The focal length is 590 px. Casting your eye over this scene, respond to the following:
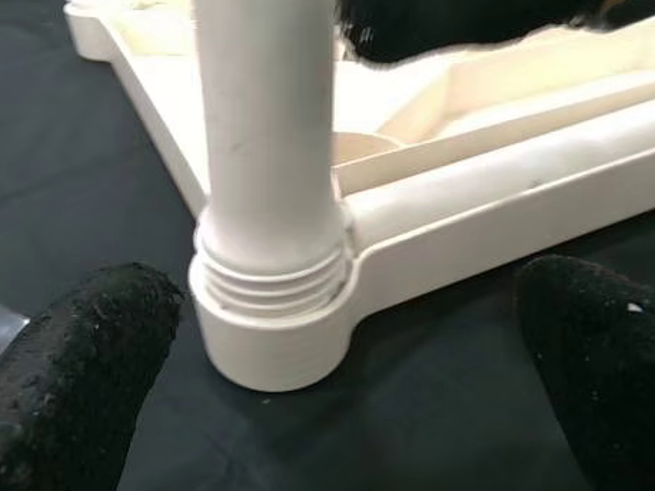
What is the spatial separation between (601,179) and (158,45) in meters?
0.316

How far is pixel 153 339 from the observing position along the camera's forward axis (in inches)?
3.55

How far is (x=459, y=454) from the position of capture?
18.3 cm

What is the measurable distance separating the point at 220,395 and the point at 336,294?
5.4 centimetres

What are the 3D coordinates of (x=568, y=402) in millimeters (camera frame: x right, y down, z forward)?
(36, 23, 89)

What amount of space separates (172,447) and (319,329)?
0.061 metres

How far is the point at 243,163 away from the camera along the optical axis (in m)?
0.154

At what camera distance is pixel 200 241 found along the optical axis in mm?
178

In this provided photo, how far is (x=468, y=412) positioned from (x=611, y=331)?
12.6 centimetres

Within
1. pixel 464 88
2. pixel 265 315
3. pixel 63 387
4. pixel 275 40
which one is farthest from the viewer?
pixel 464 88

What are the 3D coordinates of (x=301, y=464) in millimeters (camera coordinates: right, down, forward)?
(-8, 68, 182)

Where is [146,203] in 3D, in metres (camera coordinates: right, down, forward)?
(-0.093, -0.021, 0.295)

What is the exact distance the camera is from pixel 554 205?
0.233 metres

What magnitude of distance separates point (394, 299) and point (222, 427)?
0.078 m

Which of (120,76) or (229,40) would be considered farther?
(120,76)

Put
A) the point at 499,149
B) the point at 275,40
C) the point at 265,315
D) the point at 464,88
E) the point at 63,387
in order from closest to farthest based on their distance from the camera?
the point at 63,387 < the point at 275,40 < the point at 265,315 < the point at 499,149 < the point at 464,88

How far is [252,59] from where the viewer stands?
13.7cm

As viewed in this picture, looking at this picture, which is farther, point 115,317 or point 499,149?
point 499,149

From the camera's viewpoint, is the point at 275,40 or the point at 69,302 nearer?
the point at 69,302

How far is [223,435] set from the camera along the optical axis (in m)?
0.190

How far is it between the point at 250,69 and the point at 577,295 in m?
0.091

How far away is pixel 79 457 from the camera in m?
0.066

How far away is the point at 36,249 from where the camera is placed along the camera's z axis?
0.266 m
